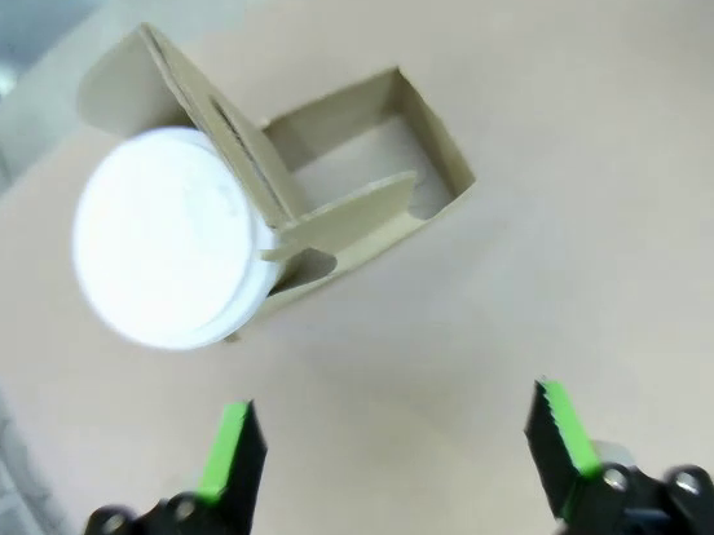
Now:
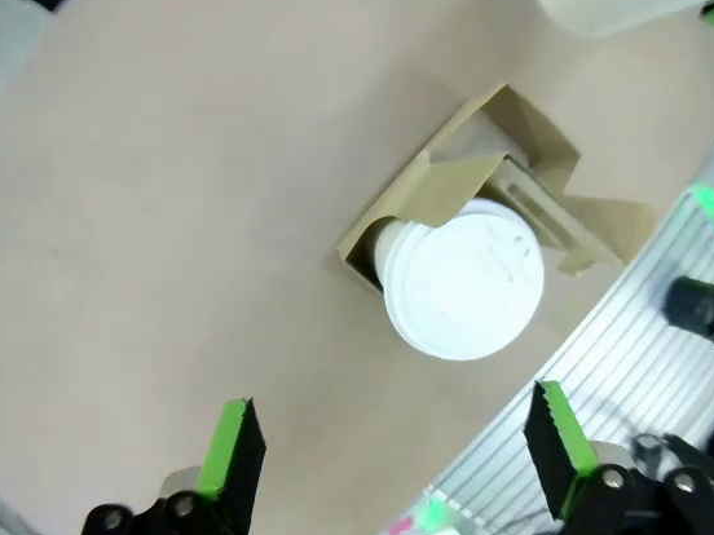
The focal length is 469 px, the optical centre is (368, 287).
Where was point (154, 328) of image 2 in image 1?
[326, 348]
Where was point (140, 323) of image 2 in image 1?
[311, 336]
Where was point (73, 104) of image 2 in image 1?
[321, 62]
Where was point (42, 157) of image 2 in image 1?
[262, 103]
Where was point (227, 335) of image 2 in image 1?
[411, 386]
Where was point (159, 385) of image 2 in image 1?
[303, 414]
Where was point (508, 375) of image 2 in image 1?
hidden
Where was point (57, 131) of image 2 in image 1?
[292, 83]
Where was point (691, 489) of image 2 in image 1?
on the gripper
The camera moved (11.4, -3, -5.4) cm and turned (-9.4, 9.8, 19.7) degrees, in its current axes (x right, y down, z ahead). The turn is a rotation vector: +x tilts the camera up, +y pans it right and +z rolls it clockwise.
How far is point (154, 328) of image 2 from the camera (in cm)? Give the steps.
In image 1: (326, 348)
Lens distortion: too large to triangulate
Estimated depth ≈ 40.0 cm
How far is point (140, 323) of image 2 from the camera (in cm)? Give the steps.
In image 1: (311, 336)
Lens distortion: too large to triangulate
Estimated depth ≈ 39.8 cm
